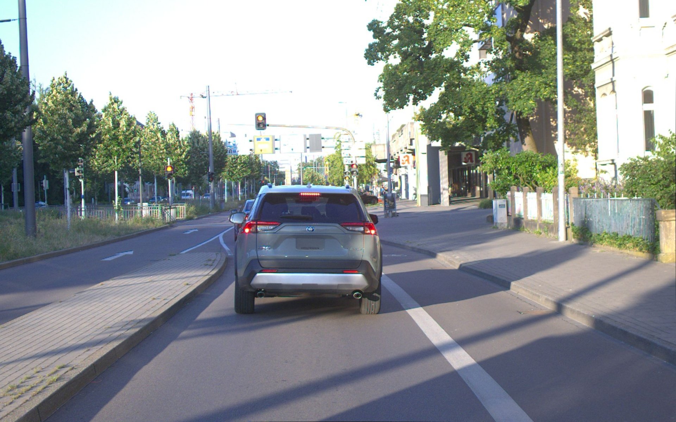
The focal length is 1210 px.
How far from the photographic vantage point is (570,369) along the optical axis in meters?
10.8

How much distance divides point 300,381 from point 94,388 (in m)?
1.67

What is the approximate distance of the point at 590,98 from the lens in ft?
162

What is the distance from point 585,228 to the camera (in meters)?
29.0

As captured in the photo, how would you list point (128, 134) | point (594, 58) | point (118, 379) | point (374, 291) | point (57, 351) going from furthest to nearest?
point (128, 134)
point (594, 58)
point (374, 291)
point (57, 351)
point (118, 379)

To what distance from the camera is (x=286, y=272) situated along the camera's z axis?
14.1 meters

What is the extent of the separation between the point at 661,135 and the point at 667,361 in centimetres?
2702

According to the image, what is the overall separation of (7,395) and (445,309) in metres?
8.91

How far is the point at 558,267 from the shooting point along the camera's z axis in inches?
887

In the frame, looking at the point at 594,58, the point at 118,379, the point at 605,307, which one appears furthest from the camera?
the point at 594,58

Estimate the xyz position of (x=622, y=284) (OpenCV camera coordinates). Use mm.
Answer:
(4325, 1164, 18200)

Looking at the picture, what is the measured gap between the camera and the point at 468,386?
9723 mm

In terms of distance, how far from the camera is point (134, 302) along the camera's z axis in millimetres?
16162

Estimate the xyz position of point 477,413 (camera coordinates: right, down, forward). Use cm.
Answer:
(101, 146, 858)

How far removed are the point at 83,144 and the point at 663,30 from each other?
71.1 ft

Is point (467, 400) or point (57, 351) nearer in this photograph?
point (467, 400)

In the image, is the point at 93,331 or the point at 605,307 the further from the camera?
the point at 605,307

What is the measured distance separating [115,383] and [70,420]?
160 cm

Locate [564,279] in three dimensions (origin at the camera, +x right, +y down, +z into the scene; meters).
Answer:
(3.80, 1.20, 20.06)

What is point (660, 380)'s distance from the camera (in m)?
10.2

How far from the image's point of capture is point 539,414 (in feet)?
28.2

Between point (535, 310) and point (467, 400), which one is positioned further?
point (535, 310)

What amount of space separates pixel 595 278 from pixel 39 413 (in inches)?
524
